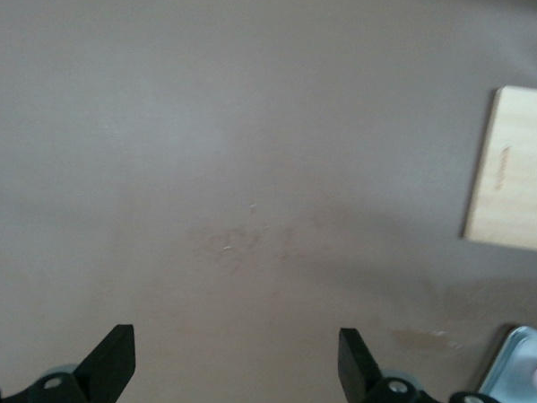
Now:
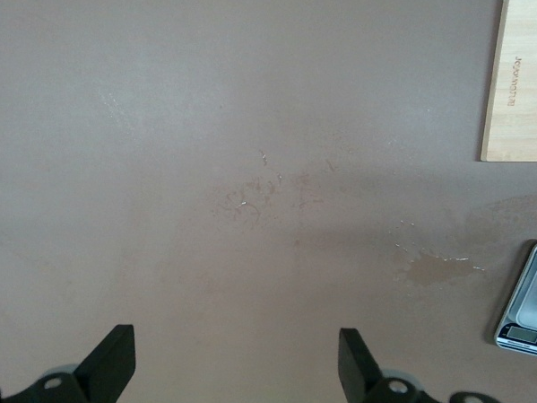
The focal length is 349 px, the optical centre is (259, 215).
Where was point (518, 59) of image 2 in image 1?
[507, 148]
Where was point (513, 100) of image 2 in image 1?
[499, 185]
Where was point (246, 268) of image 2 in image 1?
[220, 312]
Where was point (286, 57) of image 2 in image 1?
[286, 115]
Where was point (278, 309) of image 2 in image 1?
[247, 358]
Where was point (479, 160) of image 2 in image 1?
[462, 237]
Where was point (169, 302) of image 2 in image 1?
[139, 336]
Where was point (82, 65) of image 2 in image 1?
[91, 94]
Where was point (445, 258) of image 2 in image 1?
[420, 330]
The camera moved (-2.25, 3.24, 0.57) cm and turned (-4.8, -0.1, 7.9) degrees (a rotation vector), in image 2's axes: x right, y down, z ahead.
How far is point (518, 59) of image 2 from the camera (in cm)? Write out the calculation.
Match in image 1: (507, 148)
Lens distortion: small
With the camera's turn undone = (507, 148) rotated by (4.8, 0.1, -7.9) degrees = (500, 82)
Shift in y = 82 - 59 = 23 px
Pixels from centre = 82 - 215 = -133 px
Depth = (focal length * move down - pixels from centre * move ahead) / shift = (349 * 3.24 - (-133) * 0.57) / 23 = (1130.76 - (-75.81)) / 23 = 1206.57 / 23 = 52.5 cm
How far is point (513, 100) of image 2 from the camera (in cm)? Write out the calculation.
Match in image 1: (499, 185)
Lens distortion: small
With the camera's turn undone = (499, 185) rotated by (4.8, 0.1, -7.9) degrees = (495, 122)
Shift in y = 122 - 100 = 22 px
Pixels from centre = 122 - 215 = -93 px
Depth = (focal length * move down - pixels from centre * move ahead) / shift = (349 * 3.24 - (-93) * 0.57) / 22 = (1130.76 - (-53.01)) / 22 = 1183.77 / 22 = 53.8 cm
